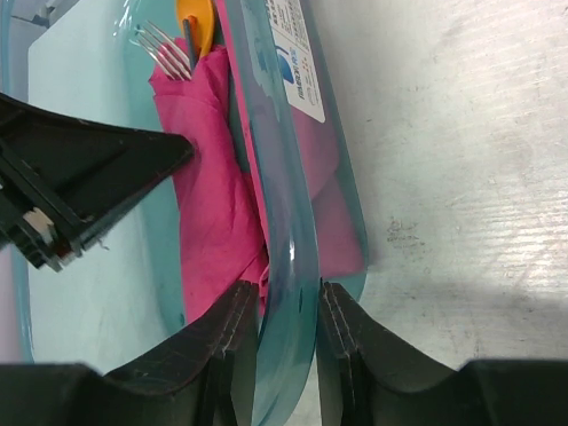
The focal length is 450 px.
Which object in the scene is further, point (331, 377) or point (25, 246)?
point (25, 246)

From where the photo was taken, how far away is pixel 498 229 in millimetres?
173

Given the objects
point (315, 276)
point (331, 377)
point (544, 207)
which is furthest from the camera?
point (544, 207)

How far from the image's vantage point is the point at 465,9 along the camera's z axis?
189 millimetres

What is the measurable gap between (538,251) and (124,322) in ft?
1.022

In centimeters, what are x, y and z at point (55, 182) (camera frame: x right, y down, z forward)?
(-10.7, -1.4, 21.2)

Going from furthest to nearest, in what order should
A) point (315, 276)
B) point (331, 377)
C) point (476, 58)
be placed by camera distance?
point (476, 58) > point (315, 276) > point (331, 377)

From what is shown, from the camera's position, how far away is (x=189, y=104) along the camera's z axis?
0.885 ft

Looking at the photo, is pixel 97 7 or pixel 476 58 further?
pixel 97 7

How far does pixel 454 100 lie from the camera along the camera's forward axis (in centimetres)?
19.0

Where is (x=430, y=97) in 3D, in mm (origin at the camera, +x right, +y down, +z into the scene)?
(64, -50, 197)

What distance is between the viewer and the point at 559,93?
163 mm

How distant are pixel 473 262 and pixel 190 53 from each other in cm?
21.1

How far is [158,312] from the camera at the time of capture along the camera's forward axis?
33.3 cm

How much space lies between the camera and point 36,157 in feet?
0.696

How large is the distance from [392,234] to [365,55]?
0.088m

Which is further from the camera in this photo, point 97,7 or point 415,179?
point 97,7

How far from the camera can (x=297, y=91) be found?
0.174 meters

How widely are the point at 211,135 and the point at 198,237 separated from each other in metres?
0.058

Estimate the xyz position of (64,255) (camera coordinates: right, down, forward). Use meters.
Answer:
(-0.106, 0.021, 0.217)

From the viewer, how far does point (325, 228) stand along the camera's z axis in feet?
0.617

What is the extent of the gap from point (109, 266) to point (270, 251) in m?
0.292

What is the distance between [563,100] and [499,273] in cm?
6.7
